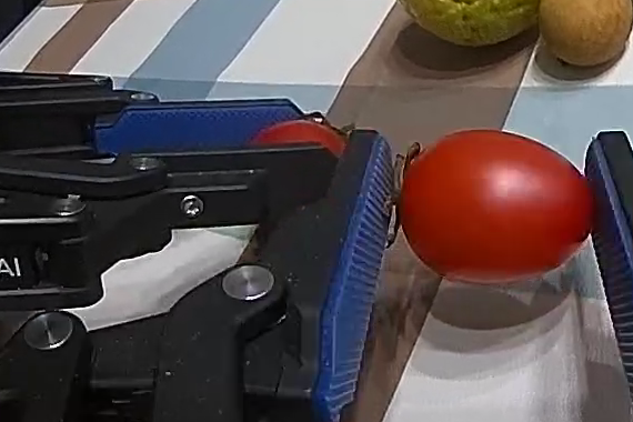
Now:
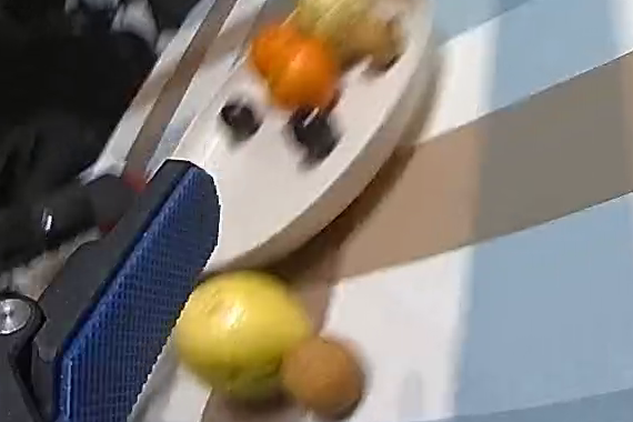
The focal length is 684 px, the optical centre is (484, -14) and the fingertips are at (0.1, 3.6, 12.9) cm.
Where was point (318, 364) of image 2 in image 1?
out of view
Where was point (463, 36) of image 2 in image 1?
out of view
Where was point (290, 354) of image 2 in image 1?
out of view
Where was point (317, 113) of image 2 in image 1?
out of view
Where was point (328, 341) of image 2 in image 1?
out of view
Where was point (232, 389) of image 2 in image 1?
[469, 9]
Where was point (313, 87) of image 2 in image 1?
out of view
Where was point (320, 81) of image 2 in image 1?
out of view
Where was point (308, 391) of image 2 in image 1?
[570, 22]
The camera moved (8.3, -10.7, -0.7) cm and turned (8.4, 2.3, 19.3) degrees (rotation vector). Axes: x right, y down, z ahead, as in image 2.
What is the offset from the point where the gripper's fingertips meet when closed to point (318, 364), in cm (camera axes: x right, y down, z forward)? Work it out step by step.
In image 1: out of view, so can't triangulate
Depth ≈ 19.9 cm
Right of the camera ≈ -5.6 cm
Down from the camera ≈ 12.7 cm
From the fingertips = (right, down, depth) − fingertips = (-5.6, 12.7, 19.9) − (0.1, 3.6, 12.9) = (-5.7, 9.1, 7.0) cm
Between the fingers? no
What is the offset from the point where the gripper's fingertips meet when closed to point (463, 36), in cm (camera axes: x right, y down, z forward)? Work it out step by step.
In image 1: out of view, so can't triangulate
Depth ≈ 35.2 cm
Right of the camera = (x − centre x) × depth ÷ focal length = (463 − 484) × 35.2 ÷ 684 = -1.1 cm
Down from the camera = (y − centre y) × depth ÷ focal length = (36 − (-14)) × 35.2 ÷ 684 = 2.6 cm
From the fingertips = (right, down, depth) − fingertips = (-1.1, 2.6, 35.2) − (0.1, 3.6, 12.9) = (-1.2, -1.0, 22.3) cm
Between the fingers? no
